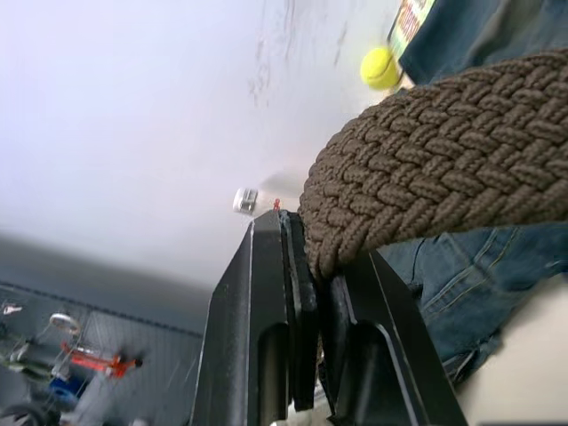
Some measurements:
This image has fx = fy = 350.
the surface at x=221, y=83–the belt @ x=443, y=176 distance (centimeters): 65.5
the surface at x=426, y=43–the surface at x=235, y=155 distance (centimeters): 45.3
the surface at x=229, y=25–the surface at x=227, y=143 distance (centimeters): 23.6
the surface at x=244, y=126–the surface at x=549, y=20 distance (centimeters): 53.5
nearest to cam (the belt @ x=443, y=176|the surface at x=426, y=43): belt @ x=443, y=176
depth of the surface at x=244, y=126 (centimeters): 71.5
